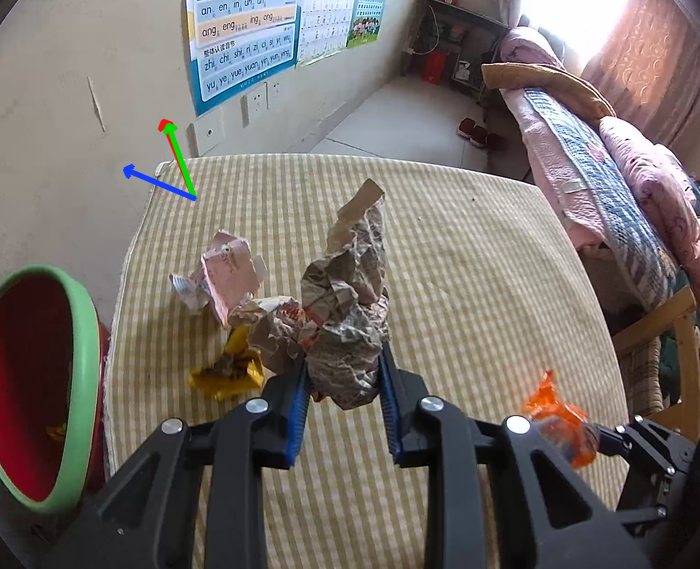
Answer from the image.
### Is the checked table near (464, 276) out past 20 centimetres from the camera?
yes

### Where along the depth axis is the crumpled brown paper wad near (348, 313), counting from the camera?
10.4 centimetres

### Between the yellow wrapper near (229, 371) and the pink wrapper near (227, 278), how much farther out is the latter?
2.7 centimetres

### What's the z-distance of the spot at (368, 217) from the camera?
11.2 centimetres

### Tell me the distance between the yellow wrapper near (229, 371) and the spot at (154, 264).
13.5 centimetres

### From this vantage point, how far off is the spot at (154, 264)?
20.9 centimetres

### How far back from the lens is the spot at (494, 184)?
34.8 centimetres

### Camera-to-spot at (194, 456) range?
6.1 centimetres

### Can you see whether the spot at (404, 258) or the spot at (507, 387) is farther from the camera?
the spot at (404, 258)

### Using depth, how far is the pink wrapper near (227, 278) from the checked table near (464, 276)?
20.5 centimetres

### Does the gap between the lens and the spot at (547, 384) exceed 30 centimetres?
no

